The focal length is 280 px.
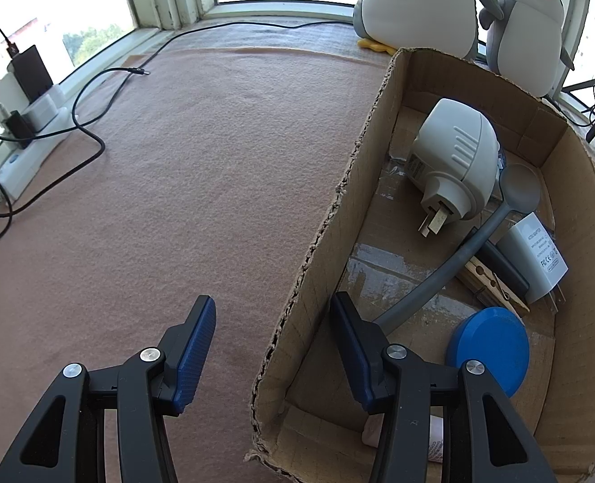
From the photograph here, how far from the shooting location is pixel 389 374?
0.241 feet

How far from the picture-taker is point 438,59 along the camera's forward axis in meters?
0.17

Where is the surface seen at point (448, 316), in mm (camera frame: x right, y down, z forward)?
(78, 39, 124)

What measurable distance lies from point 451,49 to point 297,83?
0.23m

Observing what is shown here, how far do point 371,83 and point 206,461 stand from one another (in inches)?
12.52

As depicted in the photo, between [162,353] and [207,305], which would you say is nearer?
[162,353]

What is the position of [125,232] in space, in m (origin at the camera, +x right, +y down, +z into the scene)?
(-0.110, -0.005, 0.153)

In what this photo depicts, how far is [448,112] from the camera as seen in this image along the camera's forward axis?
0.12m

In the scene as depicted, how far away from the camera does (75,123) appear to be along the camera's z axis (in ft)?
0.66

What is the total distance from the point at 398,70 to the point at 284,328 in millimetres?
178

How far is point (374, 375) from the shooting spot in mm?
72

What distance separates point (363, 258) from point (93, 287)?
160mm

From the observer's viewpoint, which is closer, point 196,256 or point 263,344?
point 263,344

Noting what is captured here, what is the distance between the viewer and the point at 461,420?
0.06 metres

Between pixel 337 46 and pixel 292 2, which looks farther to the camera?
pixel 292 2

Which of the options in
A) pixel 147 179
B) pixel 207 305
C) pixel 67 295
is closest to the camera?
pixel 207 305

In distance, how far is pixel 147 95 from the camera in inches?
9.35

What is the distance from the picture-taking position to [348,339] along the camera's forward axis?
9.3 centimetres

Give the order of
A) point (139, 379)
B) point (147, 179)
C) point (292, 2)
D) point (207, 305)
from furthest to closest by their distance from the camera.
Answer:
point (292, 2)
point (147, 179)
point (207, 305)
point (139, 379)

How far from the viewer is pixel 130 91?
248 millimetres

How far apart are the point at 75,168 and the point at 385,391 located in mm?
258

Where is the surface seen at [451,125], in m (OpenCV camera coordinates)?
(0.081, -0.058, 0.118)
